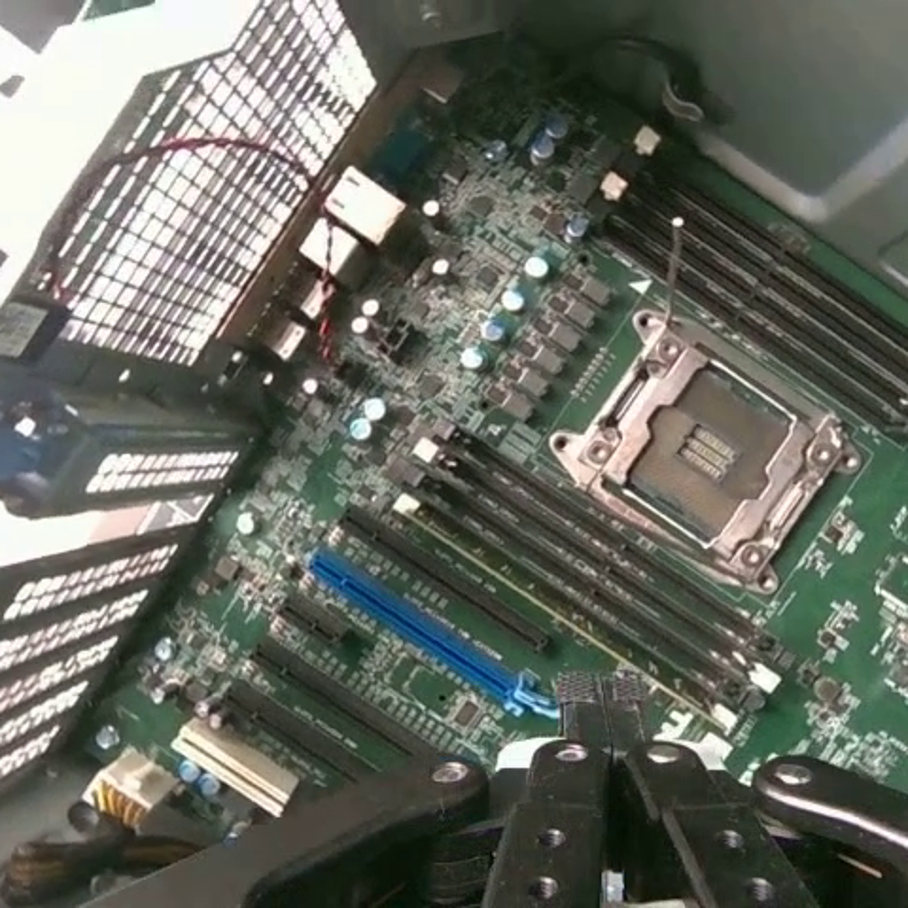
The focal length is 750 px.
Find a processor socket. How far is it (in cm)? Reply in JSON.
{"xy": [704, 453], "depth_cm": 28.6}
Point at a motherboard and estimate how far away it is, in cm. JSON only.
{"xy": [545, 464], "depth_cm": 28.8}
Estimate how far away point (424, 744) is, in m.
0.29
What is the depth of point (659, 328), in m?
0.28
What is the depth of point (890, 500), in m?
0.29
